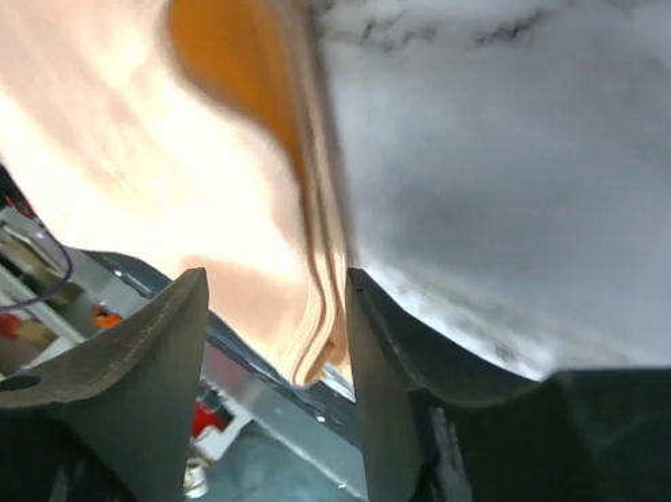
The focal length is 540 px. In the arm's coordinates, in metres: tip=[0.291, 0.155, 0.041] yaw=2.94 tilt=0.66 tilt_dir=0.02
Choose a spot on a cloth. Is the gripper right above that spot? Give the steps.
Cloth: at (113, 25)
Going straight down, the gripper lands at: (320, 226)
Offset right in the image ~ -0.070 m
Offset up in the image ~ 0.041 m
Image right, in the arm's axes = (cos(yaw), sin(yaw)) = (cos(2.94), sin(2.94)) = (-0.980, 0.200)
Image up, in the arm's axes = (-sin(yaw), cos(yaw)) = (-0.200, -0.980)
Move = offset right * image right + offset up * image up = -0.070 * (-0.980, 0.200) + 0.041 * (-0.200, -0.980) = (0.060, -0.054) m
Target = tip + move = (0.291, 0.155) + (0.060, -0.054) = (0.351, 0.101) m
Distance to move = sqrt(0.060**2 + (-0.054)**2) = 0.081 m
Lined up (within 0.02 m)? 0.081 >= 0.02, so no
